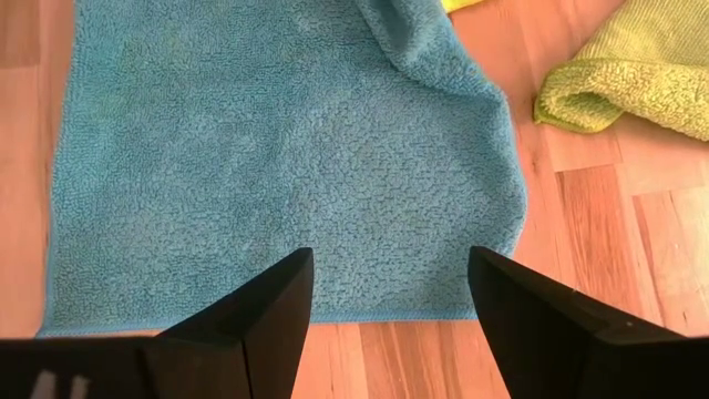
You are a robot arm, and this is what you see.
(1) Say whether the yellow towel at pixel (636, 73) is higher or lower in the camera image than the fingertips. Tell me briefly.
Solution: In the camera image, the yellow towel at pixel (636, 73) appears higher than the fingertips.
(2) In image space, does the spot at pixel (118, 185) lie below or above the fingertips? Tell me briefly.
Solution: The spot at pixel (118, 185) appears above the fingertips in the camera image.
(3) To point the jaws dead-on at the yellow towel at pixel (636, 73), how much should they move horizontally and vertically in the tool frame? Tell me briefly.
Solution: Shift 13.5 cm to the right and 5.3 cm up.
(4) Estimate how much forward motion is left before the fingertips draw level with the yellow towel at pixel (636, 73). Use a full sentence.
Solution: The remaining forward travel before the fingers are even with the yellow towel at pixel (636, 73) is 10.6 cm.
